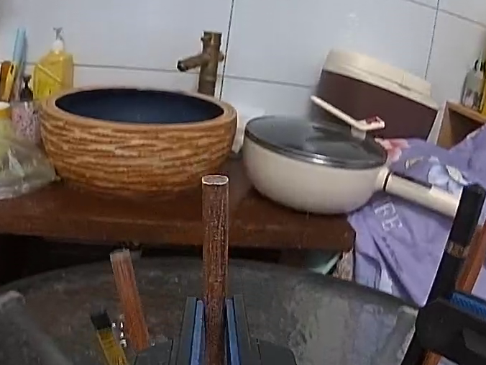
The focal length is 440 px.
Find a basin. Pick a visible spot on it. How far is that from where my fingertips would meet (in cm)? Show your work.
Where the fingertips would meet: at (216, 309), depth ≈ 13.1 cm
Basin: at (111, 141), depth ≈ 68.6 cm
Ahead = object depth − fingertip depth = 68.6 − 13.1 = 55.5 cm
Right of the fingertips ≈ -16.8 cm
Down from the fingertips ≈ -12.0 cm
Total distance = √(ahead² + right² + down²) = √(55.5² + (-16.8)² + (-12.0)²) = 59.2 cm
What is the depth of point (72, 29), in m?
1.00
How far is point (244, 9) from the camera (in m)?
1.04
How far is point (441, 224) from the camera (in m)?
0.75
